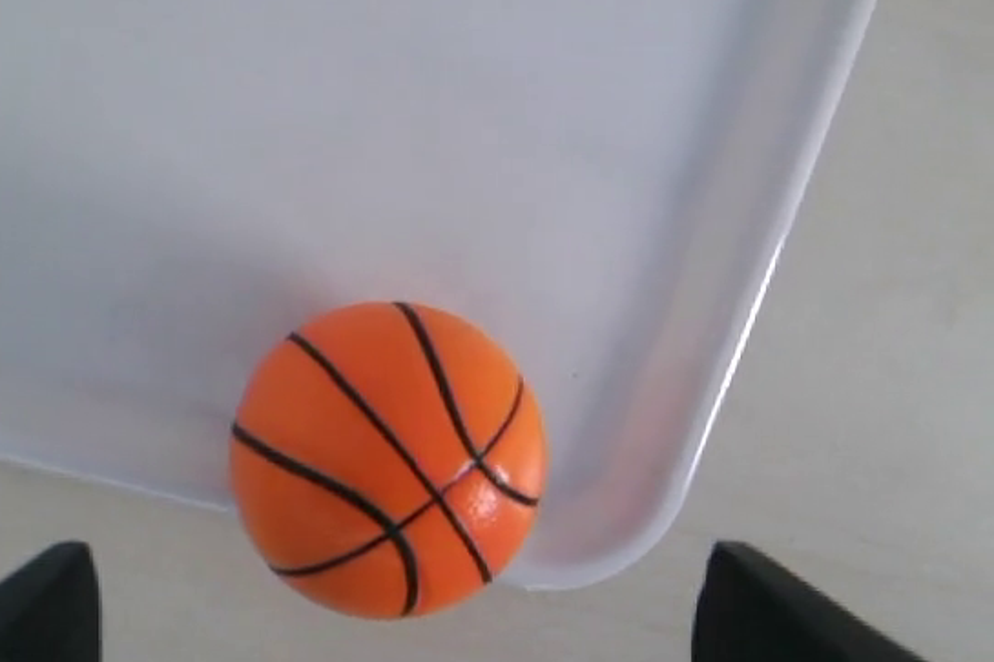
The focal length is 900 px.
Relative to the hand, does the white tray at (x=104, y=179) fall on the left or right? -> left
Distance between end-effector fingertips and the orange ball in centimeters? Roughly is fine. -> 3
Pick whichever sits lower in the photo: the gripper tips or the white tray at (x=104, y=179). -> the gripper tips
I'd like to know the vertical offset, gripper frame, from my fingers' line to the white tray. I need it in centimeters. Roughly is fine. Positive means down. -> -4
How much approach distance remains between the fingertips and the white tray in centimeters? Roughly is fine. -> 9
